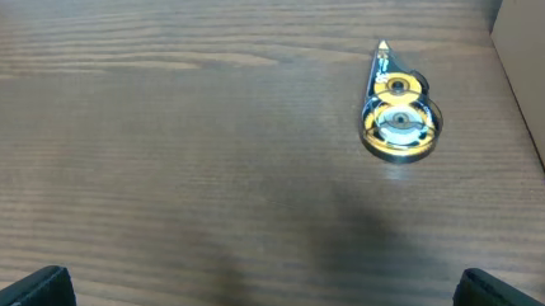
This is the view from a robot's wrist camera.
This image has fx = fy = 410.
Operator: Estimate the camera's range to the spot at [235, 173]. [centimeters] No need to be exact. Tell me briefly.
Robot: Looking through the camera, the spot at [235, 173] is about 25 centimeters away.
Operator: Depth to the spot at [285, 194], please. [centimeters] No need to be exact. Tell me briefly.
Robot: The spot at [285, 194] sits 24 centimeters from the camera.
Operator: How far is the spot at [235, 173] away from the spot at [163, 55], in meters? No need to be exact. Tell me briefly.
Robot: Measured in 3D, the distance from the spot at [235, 173] to the spot at [163, 55] is 0.13 meters.
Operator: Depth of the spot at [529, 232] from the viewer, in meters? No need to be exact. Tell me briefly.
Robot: The spot at [529, 232] lies at roughly 0.21 meters from the camera.
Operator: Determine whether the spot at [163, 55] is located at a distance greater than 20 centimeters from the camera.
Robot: Yes.
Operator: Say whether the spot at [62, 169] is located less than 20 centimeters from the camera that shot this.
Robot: No.
